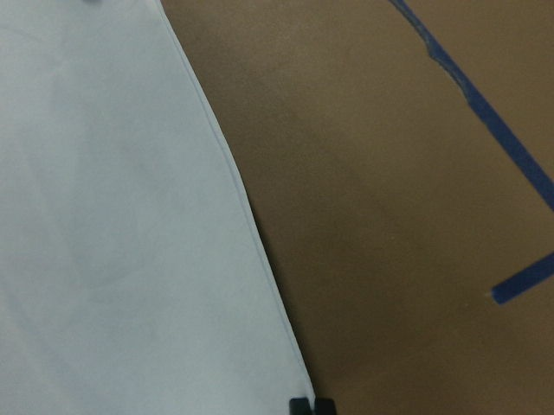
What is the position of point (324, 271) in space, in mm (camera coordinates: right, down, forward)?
(28, 40, 241)

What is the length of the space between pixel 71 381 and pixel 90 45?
0.798ft

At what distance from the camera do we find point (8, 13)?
1.090ft

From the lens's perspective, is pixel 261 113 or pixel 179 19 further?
pixel 179 19

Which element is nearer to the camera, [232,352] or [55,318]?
[232,352]

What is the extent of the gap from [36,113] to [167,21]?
0.122 meters

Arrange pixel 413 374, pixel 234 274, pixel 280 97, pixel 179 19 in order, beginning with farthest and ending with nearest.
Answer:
pixel 179 19 > pixel 280 97 > pixel 234 274 > pixel 413 374

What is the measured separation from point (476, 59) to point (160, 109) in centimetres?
21.3

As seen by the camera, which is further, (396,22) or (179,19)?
(179,19)

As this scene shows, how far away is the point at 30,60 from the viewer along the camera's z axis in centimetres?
31.6

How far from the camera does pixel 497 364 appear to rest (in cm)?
21.4

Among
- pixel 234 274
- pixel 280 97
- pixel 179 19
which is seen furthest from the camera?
pixel 179 19

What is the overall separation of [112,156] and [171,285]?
0.103 metres

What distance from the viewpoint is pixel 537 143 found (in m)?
0.233

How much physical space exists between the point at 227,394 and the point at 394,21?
25.9 cm

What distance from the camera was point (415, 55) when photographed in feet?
0.848

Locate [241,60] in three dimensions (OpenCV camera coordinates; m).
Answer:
(-0.025, -0.102, 0.282)

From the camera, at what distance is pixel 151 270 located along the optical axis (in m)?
0.260

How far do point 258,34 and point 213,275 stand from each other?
0.171 m

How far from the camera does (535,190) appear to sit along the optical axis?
22.8 cm

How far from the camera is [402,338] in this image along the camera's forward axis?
226 mm

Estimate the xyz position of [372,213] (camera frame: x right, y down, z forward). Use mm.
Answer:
(57, 5, 243)

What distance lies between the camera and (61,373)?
0.844ft
